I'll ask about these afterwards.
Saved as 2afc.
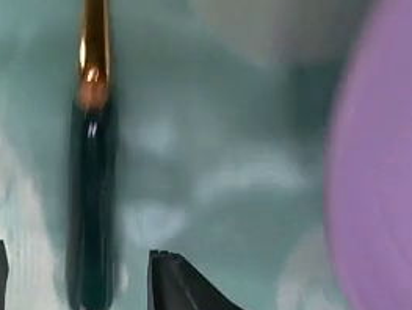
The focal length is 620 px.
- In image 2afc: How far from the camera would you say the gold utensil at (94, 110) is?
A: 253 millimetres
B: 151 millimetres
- B: 151 millimetres
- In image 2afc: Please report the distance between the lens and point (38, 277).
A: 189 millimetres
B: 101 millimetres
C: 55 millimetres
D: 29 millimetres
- A: 189 millimetres
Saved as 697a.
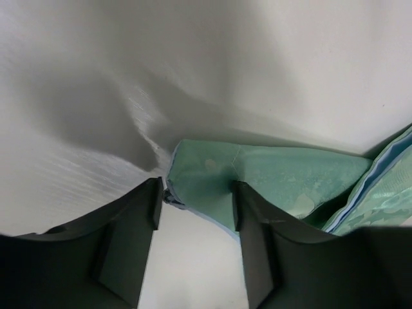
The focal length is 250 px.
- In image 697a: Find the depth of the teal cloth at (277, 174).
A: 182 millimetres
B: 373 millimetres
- A: 182 millimetres
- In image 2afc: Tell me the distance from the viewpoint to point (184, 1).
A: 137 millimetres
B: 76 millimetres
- A: 137 millimetres
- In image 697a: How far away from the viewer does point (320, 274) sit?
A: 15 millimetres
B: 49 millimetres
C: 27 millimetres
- B: 49 millimetres
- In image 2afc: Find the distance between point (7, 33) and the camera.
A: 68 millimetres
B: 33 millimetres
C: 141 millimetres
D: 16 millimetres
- C: 141 millimetres
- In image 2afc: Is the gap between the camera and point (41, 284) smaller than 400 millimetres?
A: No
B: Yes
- B: Yes
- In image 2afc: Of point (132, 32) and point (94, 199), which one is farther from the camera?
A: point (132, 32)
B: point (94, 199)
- B: point (94, 199)
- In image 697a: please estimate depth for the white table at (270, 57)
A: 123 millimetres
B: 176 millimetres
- A: 123 millimetres
